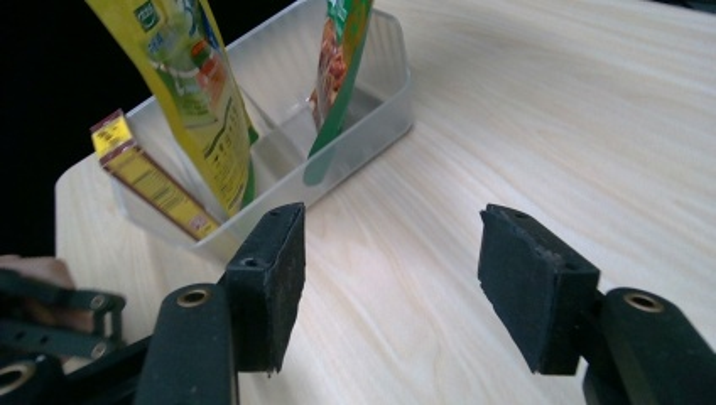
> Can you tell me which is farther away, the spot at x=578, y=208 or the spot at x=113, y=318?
The spot at x=578, y=208.
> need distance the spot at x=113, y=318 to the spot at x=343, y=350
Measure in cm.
About 13.0 cm.
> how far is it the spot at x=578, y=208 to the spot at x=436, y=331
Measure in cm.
About 12.5 cm.
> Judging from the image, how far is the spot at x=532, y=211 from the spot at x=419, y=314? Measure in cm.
About 10.5 cm.
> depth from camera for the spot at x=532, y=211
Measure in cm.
About 25.0 cm.
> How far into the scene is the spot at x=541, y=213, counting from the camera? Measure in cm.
About 24.8 cm.
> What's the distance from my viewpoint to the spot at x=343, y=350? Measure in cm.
About 23.5 cm.
